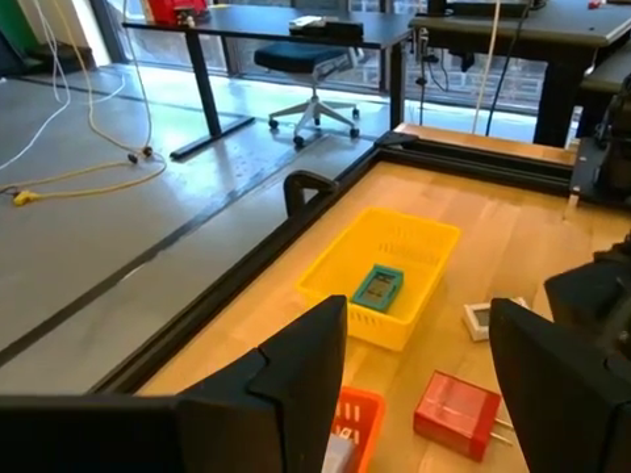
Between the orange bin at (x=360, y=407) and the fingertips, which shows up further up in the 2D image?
The fingertips are further up in the 2D image.
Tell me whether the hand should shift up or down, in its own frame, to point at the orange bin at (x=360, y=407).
Go down.
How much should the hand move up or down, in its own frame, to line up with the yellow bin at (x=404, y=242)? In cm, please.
It's 11.2 cm down.
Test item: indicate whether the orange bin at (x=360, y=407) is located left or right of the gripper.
I'd say left.
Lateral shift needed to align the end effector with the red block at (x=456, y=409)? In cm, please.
Just about 4.9 cm to the right.
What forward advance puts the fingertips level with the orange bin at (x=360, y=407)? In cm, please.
14.0 cm.
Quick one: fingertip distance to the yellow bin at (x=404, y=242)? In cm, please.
37.8 cm from the fingertips.
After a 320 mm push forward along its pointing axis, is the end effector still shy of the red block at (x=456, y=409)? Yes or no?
No
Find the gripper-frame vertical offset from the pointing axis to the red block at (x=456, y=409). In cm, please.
Go 17.1 cm down.
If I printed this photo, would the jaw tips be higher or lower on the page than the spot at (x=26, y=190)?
In the photo, the jaw tips appear lower than the spot at (x=26, y=190).
